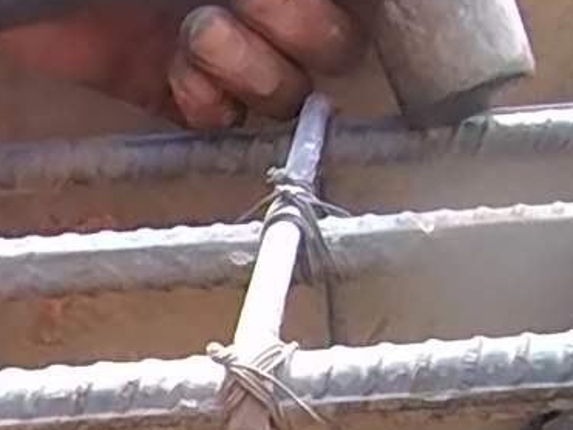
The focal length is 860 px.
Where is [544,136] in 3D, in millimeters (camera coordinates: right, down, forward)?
(76, -23, 259)

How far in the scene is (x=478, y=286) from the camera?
19.8 cm

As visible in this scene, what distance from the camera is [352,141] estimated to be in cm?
25.7

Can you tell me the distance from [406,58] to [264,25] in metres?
0.04

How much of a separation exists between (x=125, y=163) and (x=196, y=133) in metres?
0.02

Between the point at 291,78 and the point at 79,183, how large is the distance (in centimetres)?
7.0

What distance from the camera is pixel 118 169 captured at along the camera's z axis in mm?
257

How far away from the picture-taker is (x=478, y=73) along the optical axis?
0.22 m

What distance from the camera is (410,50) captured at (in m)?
0.23

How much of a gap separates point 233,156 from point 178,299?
73mm

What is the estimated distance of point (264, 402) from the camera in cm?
14.3

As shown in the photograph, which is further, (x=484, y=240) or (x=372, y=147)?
(x=372, y=147)

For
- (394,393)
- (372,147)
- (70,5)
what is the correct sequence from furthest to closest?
(372,147) → (70,5) → (394,393)

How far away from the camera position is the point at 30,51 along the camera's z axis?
26.3 centimetres

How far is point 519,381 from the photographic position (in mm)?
149

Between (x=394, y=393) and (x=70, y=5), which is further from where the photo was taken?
(x=70, y=5)

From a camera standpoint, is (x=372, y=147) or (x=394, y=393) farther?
(x=372, y=147)

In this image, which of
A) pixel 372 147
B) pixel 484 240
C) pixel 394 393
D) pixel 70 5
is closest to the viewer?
pixel 394 393

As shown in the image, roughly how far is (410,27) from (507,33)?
0.082ft

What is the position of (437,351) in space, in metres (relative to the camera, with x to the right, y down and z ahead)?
(0.027, 0.025, 0.154)

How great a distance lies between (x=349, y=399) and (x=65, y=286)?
0.252 ft

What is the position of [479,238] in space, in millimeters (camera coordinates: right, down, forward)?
(43, 5, 191)

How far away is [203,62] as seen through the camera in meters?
0.23
